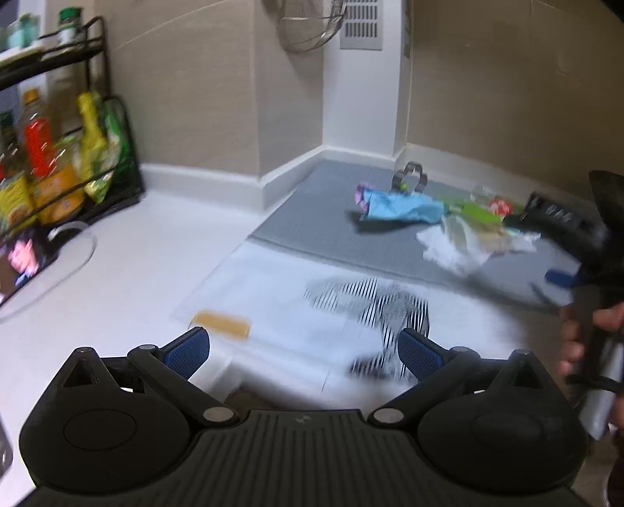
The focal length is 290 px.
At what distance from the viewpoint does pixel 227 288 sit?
0.290 metres

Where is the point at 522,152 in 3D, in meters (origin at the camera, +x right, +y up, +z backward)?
(0.494, 0.245, -0.496)

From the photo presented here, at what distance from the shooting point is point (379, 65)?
1.428 feet

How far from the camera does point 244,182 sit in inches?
16.61

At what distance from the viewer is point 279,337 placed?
0.238m

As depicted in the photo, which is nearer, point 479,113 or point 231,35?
point 231,35

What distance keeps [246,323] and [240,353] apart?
0.027 m

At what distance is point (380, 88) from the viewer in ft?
1.515

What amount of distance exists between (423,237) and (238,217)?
0.902 ft

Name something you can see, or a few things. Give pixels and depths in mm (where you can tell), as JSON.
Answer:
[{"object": "green wrapper", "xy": [472, 212], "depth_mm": 370}, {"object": "grey mat", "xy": [312, 218], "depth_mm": 414}, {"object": "phone", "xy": [23, 265]}, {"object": "white patterned sheet", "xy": [351, 307], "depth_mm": 267}, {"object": "strainer", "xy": [307, 23], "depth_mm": 342}, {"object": "blue wrapper", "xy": [401, 206], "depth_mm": 368}]

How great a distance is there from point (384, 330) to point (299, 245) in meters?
0.162

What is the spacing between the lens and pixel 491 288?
298mm

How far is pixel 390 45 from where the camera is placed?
0.404 meters

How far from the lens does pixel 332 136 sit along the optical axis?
558mm

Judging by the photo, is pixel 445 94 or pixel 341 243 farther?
pixel 445 94

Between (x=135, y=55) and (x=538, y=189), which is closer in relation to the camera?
(x=135, y=55)

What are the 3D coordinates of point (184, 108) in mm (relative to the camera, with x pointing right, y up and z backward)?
(-200, 245, -397)

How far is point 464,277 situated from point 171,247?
390 millimetres
